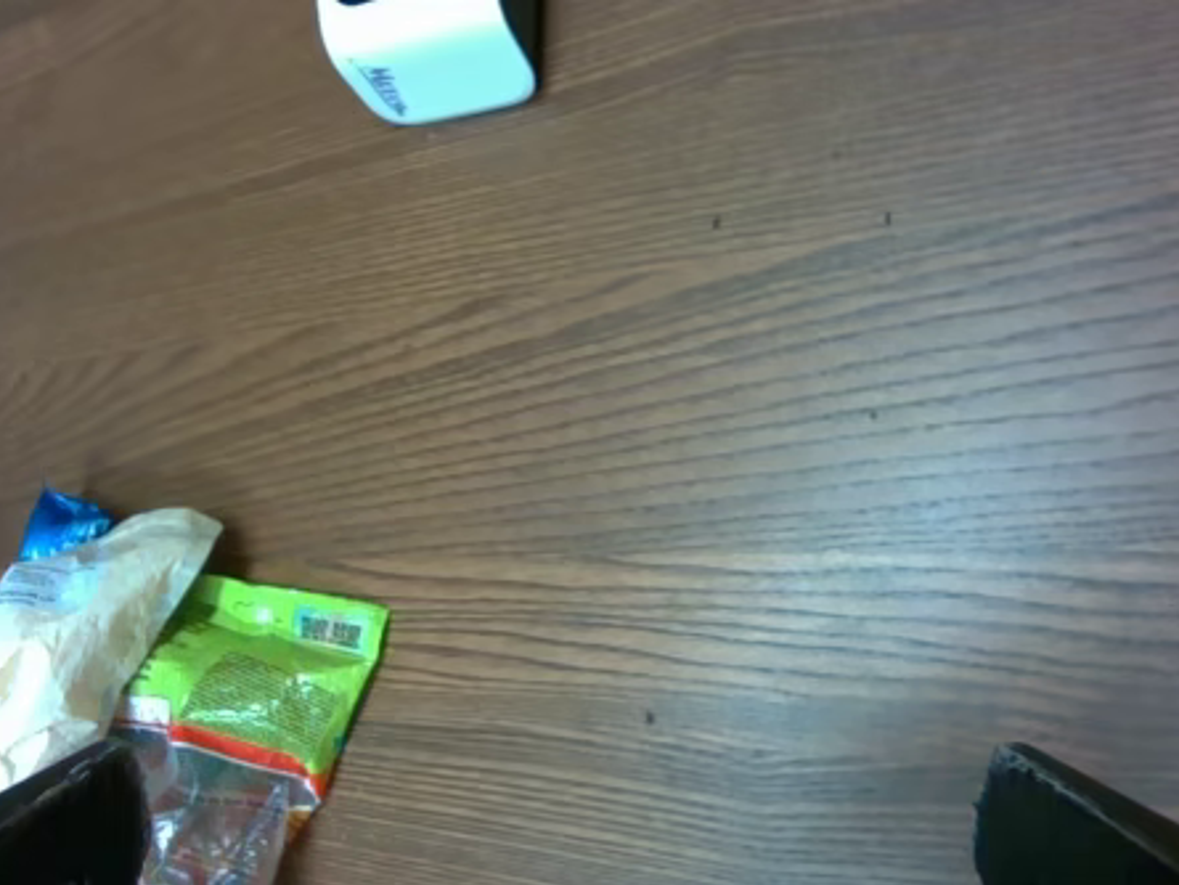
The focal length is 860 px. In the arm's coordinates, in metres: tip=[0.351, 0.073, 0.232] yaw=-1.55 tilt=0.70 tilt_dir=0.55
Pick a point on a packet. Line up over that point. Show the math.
Packet: at (237, 711)
Where the gripper would land: (817, 666)
Offset right in the picture ≈ -0.251 m
Offset up in the picture ≈ -0.027 m
Picture right, in the arm's axes = (cos(yaw), sin(yaw)) = (cos(-1.55), sin(-1.55)) = (0.021, -1.000)
Picture up, in the arm's axes = (-sin(yaw), cos(yaw)) = (1.000, 0.021)
Move = offset right × picture right + offset up × picture up = -0.251 × (0.021, -1.000) + (-0.027) × (1.000, 0.021) = (-0.032, 0.250) m
Target = tip + move = (0.351, 0.073) + (-0.032, 0.250) = (0.319, 0.323) m
Distance to move = √((-0.032)² + 0.250²) = 0.252 m
Already lined up (within 0.02 m)? 0.252 ≥ 0.02, so no
